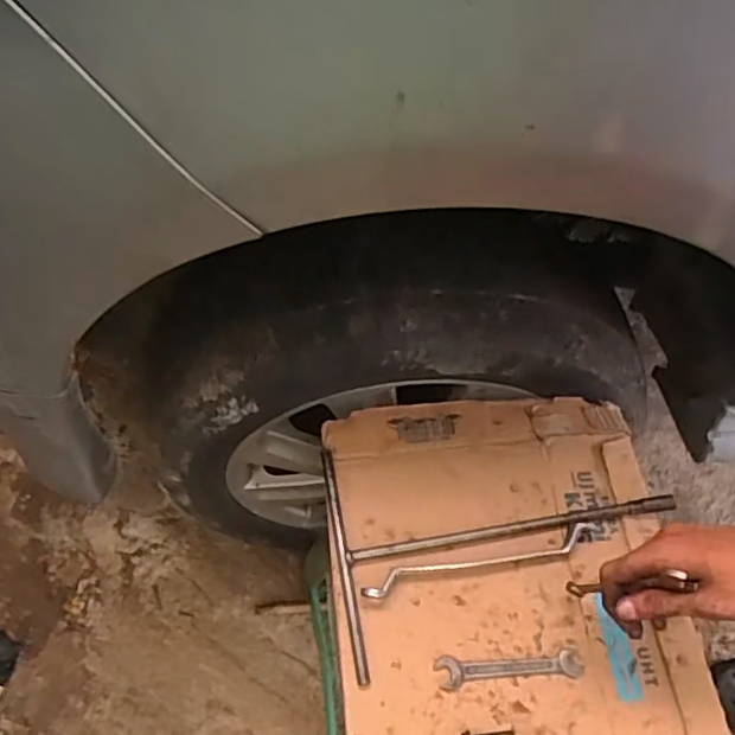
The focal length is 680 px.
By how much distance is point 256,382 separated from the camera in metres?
0.603

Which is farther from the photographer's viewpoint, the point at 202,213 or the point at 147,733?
the point at 147,733

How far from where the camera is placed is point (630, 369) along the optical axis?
670 mm

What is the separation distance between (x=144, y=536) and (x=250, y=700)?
0.282 metres

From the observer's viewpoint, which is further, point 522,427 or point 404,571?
point 522,427

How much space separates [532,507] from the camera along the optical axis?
1.966ft

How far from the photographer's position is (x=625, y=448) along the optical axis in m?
0.636

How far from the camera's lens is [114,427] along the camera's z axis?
1.077 m

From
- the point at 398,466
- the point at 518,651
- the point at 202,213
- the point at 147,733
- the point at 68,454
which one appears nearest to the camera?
the point at 202,213

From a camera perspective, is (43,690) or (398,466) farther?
(43,690)

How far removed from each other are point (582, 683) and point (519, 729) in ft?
0.204

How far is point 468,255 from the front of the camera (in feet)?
1.973

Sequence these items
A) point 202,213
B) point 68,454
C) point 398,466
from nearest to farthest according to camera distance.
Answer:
point 202,213
point 398,466
point 68,454

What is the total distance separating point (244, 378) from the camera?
0.600 m

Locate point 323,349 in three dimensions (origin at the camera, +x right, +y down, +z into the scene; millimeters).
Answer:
(-38, -16, 580)

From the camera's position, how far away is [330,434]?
0.626m

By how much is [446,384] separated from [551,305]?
12.2cm

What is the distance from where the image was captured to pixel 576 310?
627 millimetres

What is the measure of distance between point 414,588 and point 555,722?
0.145 metres

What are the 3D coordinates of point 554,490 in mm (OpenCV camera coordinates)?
(168, 110, 609)

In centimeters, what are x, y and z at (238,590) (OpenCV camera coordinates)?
(-19.0, 33.1, 100.2)

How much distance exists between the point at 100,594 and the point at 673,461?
92.6 centimetres

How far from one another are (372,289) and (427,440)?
15.0 cm
